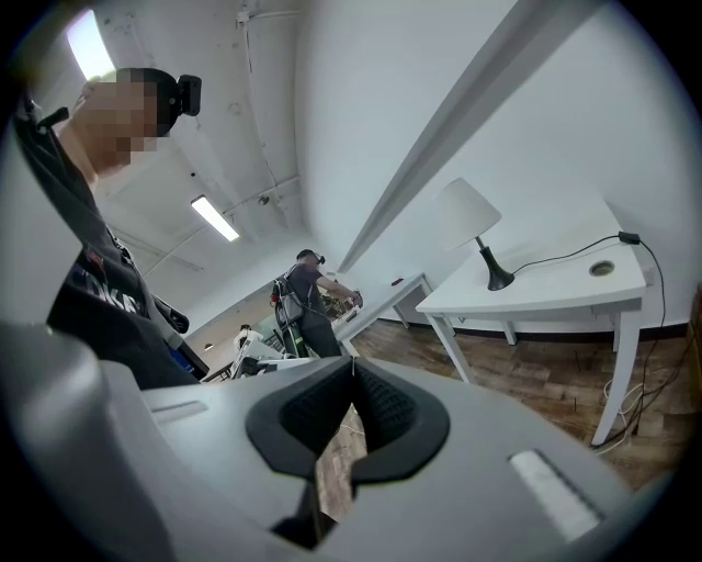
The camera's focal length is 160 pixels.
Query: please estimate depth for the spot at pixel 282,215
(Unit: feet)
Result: Its depth is about 10.9 ft.
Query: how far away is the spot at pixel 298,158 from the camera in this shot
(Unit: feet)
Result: It's 6.7 ft away.
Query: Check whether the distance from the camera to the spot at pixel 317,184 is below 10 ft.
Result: yes
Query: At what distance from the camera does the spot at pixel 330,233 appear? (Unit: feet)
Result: Depth: 8.6 ft.
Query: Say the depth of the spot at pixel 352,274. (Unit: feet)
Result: Roughly 10.8 ft from the viewpoint.
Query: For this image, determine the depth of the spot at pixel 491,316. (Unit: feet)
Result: It's about 1.3 ft away.
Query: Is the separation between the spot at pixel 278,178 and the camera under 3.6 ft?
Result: no
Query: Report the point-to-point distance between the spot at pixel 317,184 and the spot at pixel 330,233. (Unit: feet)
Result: 2.6 ft or so.
